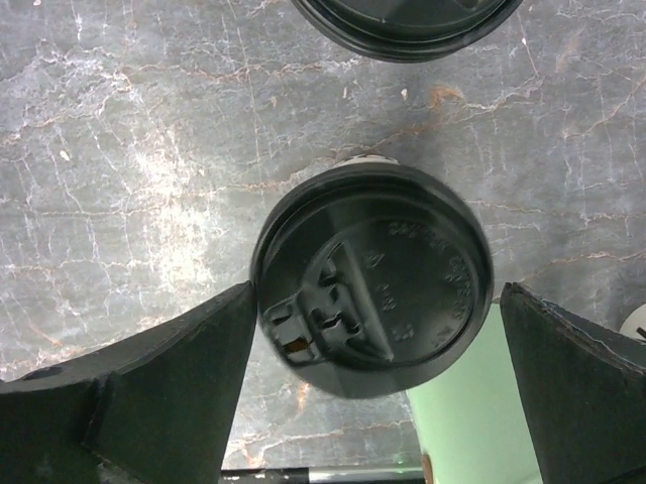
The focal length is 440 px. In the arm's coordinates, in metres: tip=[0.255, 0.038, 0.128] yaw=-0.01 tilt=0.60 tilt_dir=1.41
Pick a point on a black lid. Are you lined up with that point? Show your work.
Black lid: pixel (370, 266)
Where the gripper would land, going straight down: (377, 292)
Gap right in the image ≈ -0.002 m
Gap up in the image ≈ 0.011 m
Image right, in the arm's axes = (cos(yaw), sin(yaw)) = (cos(-0.01), sin(-0.01)) = (1.000, -0.010)
Image up, in the arm's axes = (-sin(yaw), cos(yaw)) = (0.010, 1.000)
Move = gap right · image right + gap up · image up = -0.002 · (1.000, -0.010) + 0.011 · (0.010, 1.000) = (-0.002, 0.011) m
New position = tip + move = (0.255, 0.038) + (-0.002, 0.011) = (0.253, 0.049) m
Length of the move = √((-0.002)² + 0.011²) = 0.011 m
Lined up (within 0.02 m)? 0.011 < 0.02, so yes
